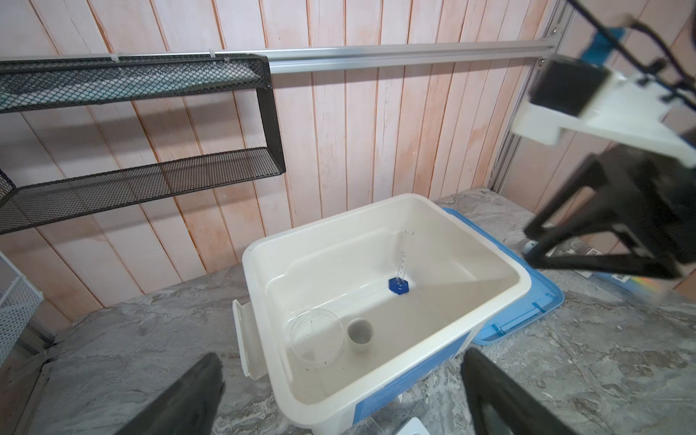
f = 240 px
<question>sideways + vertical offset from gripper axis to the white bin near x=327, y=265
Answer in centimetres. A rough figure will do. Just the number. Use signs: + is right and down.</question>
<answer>(-2, +17)</answer>
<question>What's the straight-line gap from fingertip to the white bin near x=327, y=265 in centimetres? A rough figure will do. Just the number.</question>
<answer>34</answer>
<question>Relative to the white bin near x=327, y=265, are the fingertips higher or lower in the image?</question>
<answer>lower</answer>
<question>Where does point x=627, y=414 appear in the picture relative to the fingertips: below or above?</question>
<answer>below</answer>
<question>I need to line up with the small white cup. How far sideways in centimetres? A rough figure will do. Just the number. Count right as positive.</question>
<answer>+3</answer>
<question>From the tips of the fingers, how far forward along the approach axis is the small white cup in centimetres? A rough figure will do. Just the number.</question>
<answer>23</answer>
